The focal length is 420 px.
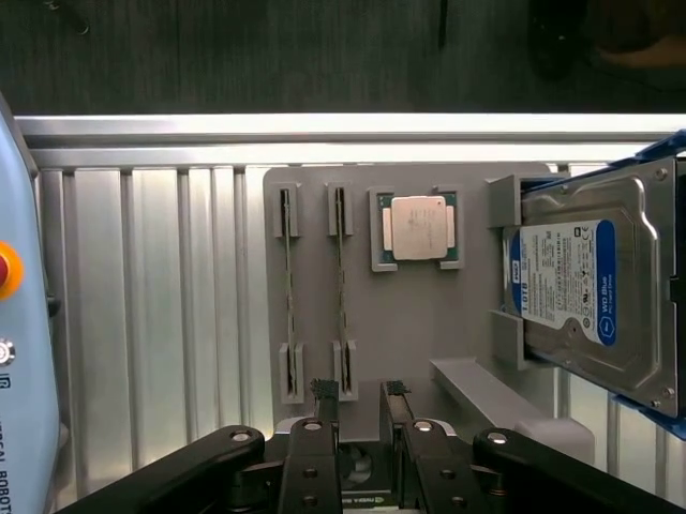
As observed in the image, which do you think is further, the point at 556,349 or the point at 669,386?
the point at 556,349

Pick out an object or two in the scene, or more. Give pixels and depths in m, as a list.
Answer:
- grey tray [429, 321]: 0.303 m
- ram [343, 284]: 0.298 m

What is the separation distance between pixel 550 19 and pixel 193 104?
102.7 cm

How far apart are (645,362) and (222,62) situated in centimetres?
119.8

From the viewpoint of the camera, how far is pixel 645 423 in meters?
0.33

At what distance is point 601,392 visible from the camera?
0.32 metres

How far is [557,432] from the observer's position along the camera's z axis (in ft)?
0.56

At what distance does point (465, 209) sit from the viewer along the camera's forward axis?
0.30 metres

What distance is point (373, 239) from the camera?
28.9 cm

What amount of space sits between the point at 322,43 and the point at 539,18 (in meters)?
0.62

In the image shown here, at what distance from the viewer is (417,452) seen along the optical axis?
94 mm

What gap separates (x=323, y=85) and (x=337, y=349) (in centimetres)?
101.5

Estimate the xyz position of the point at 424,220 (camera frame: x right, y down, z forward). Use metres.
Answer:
(0.056, -0.028, 0.287)

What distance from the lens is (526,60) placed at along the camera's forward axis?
1.18m

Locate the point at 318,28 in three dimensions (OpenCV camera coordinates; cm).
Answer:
(-6.3, -63.8, 114.3)

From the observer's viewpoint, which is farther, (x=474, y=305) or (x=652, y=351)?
(x=474, y=305)

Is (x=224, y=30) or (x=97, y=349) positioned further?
(x=224, y=30)

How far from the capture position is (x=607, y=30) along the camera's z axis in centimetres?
119.6
